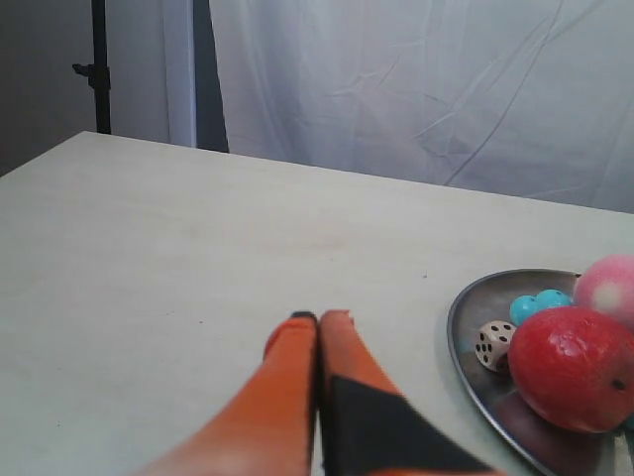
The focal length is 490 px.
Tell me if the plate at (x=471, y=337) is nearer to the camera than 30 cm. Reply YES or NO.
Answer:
NO
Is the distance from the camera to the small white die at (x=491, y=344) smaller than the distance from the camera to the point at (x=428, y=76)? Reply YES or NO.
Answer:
YES
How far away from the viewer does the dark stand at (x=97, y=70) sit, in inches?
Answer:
31.6 in
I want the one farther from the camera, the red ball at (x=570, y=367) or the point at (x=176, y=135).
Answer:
the point at (x=176, y=135)
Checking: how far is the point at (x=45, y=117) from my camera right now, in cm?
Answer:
109.3 cm
